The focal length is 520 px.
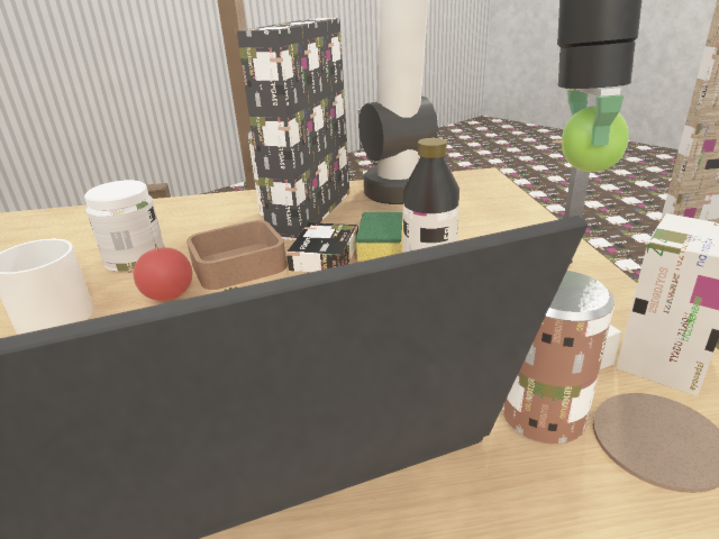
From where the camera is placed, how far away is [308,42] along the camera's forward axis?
678mm

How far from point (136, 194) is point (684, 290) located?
59.3cm

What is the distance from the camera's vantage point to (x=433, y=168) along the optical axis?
1.759ft

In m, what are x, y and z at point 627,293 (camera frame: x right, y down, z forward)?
(0.300, 0.027, 0.578)

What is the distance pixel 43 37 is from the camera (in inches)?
93.29

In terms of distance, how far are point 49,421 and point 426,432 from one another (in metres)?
0.23

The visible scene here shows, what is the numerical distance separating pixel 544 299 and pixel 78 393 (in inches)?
9.12

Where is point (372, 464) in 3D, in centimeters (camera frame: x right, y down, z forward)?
(0.9, 13.5, 35.8)

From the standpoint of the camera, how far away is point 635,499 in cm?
35.3

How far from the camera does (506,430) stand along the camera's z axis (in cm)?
41.2

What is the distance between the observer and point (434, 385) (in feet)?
1.02

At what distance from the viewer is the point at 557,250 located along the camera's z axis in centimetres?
25.8

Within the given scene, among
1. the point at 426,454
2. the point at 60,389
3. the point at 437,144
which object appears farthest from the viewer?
the point at 437,144

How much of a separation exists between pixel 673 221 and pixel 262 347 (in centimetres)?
38.0

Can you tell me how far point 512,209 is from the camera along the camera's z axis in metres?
0.80

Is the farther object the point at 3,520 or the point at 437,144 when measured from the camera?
the point at 437,144

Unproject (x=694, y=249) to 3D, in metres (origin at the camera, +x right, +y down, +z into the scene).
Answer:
(0.255, -0.015, 0.392)

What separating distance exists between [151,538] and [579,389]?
300 mm

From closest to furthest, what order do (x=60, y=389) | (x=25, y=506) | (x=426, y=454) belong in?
(x=60, y=389) → (x=25, y=506) → (x=426, y=454)

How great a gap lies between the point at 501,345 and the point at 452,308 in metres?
0.06

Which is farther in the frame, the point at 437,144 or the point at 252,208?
the point at 252,208

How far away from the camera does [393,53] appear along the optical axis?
74.0 cm
